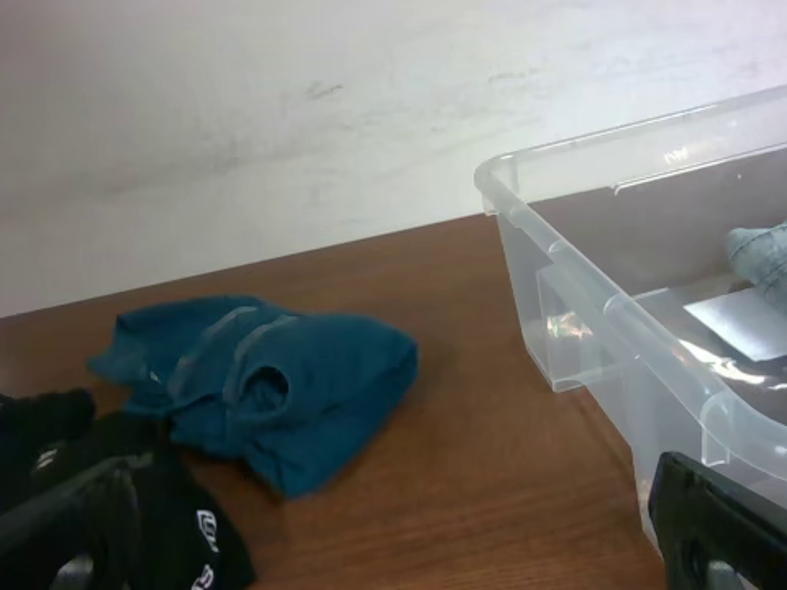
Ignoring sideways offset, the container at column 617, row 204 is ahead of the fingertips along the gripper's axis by 29 centimetres.
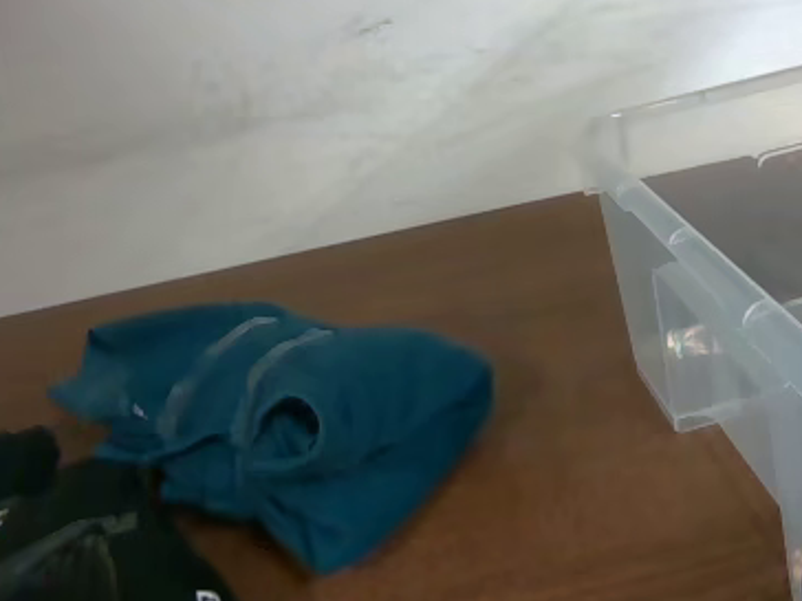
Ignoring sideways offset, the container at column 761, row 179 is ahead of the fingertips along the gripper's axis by 29 centimetres.
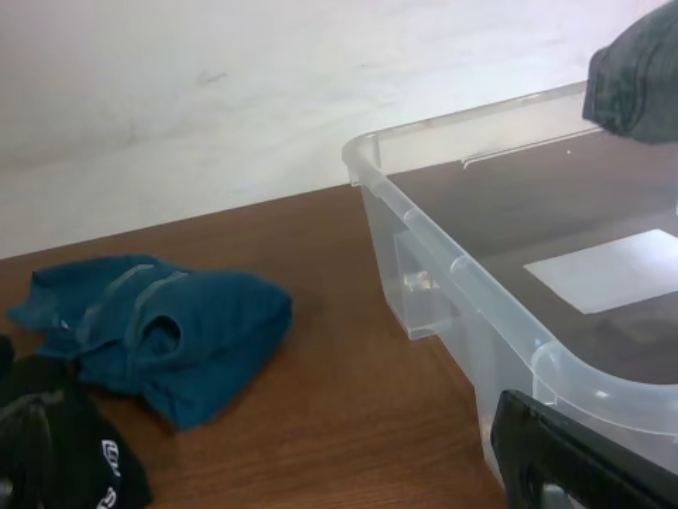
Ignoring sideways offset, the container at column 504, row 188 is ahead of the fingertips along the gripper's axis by 29 centimetres.
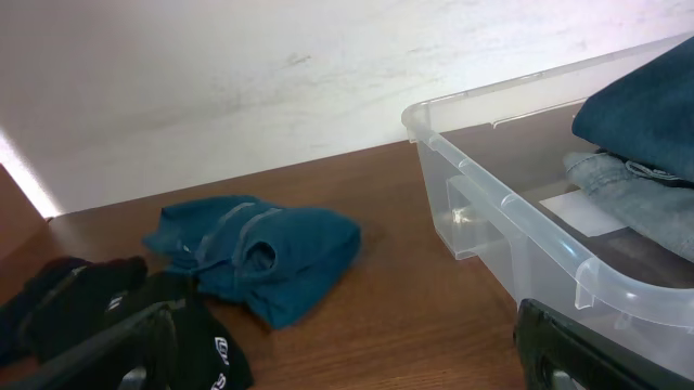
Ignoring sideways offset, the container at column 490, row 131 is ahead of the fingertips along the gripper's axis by 29 centimetres.
